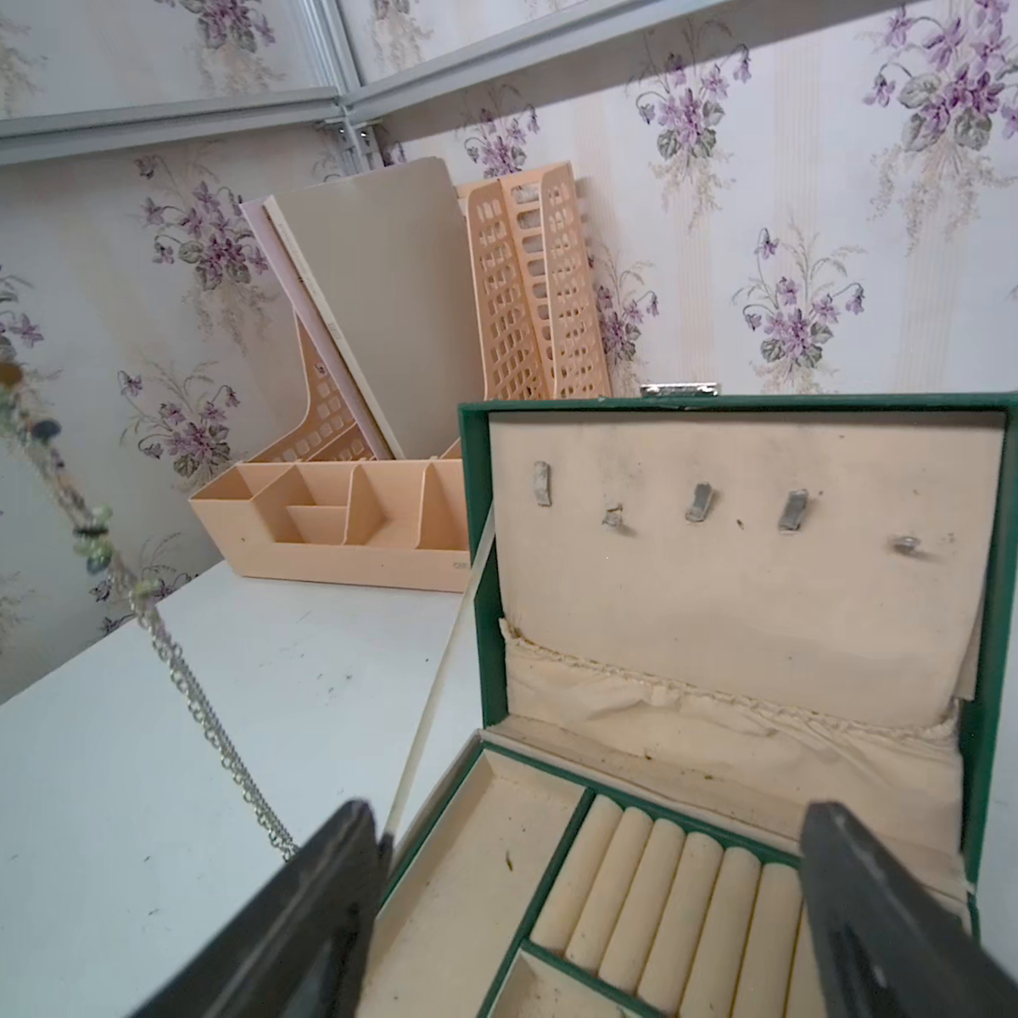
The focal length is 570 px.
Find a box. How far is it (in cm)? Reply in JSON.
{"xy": [741, 655], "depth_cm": 25.7}
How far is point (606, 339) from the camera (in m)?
0.70
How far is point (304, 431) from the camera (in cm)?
67.1
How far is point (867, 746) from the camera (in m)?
0.23
